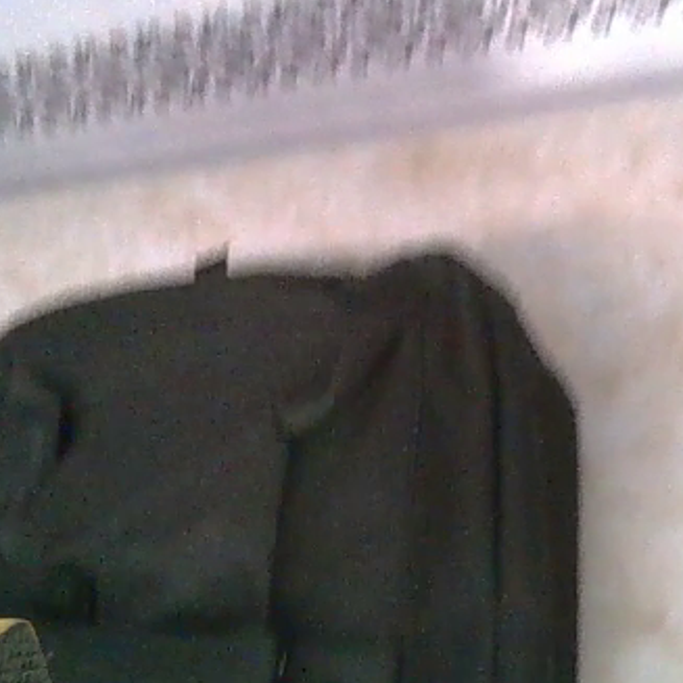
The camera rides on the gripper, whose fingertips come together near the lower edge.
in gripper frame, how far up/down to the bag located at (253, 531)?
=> 13.1 cm down.
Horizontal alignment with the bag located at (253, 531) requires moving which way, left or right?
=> Left.
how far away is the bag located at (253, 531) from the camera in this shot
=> Roughly 32.2 cm.
